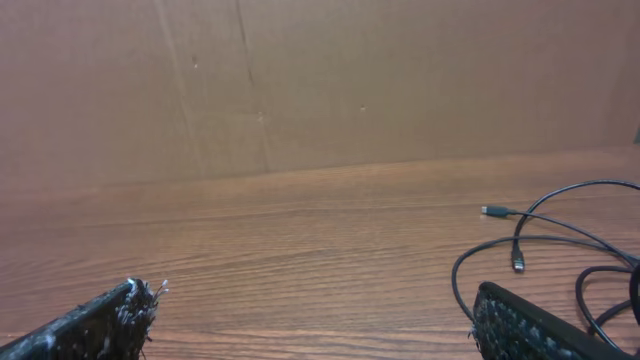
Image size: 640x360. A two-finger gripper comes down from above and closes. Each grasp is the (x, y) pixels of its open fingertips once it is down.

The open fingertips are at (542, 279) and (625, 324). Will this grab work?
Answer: Yes

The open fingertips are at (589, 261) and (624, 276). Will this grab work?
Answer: No

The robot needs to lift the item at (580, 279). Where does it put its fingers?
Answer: [[558, 285], [598, 297]]

